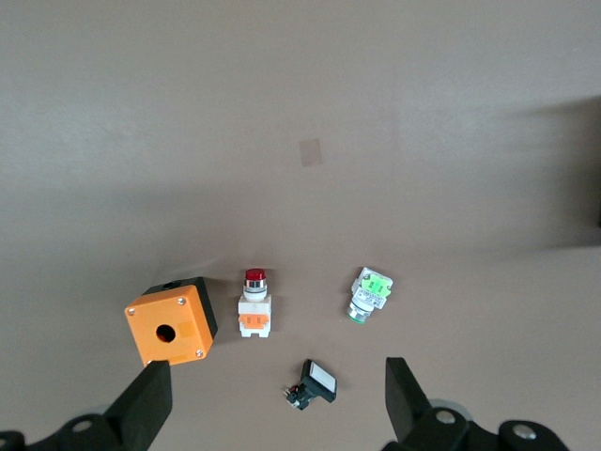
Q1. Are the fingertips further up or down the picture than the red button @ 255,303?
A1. down

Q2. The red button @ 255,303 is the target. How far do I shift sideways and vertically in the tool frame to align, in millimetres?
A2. left: 46 mm and down: 47 mm

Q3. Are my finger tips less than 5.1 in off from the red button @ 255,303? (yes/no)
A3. no

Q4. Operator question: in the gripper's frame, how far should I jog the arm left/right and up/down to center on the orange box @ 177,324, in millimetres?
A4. left: 127 mm and down: 60 mm

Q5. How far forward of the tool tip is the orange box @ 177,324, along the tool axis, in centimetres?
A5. about 22.3 cm

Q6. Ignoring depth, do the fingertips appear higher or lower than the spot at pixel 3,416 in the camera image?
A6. higher

